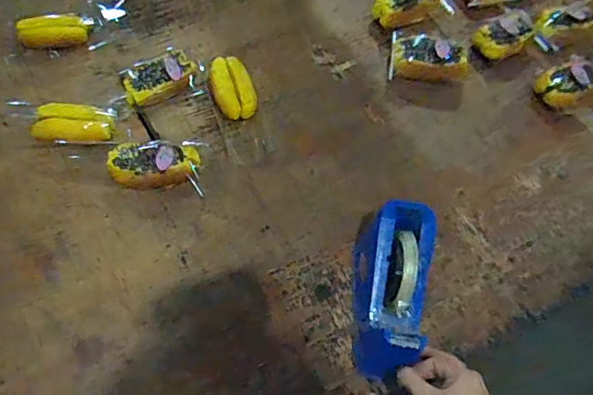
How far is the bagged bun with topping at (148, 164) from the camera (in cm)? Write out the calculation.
Endpoints: (106, 166), (200, 168)
Actual size ≈ 13.8 cm
Size in the image = √((200 - 106)² + (168 - 166)²) = 94 px
Focal length ≈ 480 px
Depth = focal length × actual size / size in the image = 480 × 13.8 / 94 = 70.5 cm
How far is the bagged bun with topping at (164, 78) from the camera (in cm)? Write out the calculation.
Endpoints: (125, 93), (197, 64)
Actual size ≈ 12.6 cm
Size in the image = √((197 - 125)² + (93 - 64)²) = 78 px
Depth = focal length × actual size / size in the image = 480 × 12.6 / 78 = 77.5 cm
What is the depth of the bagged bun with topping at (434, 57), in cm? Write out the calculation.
Endpoints: (389, 60), (470, 64)
Actual size ≈ 13.6 cm
Size in the image = √((470 - 389)² + (64 - 60)²) = 81 px
Depth = focal length × actual size / size in the image = 480 × 13.6 / 81 = 80.6 cm
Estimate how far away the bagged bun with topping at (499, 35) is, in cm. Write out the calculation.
Endpoints: (474, 49), (533, 23)
Actual size ≈ 11.2 cm
Size in the image = √((533 - 474)² + (49 - 23)²) = 64 px
Depth = focal length × actual size / size in the image = 480 × 11.2 / 64 = 84.0 cm
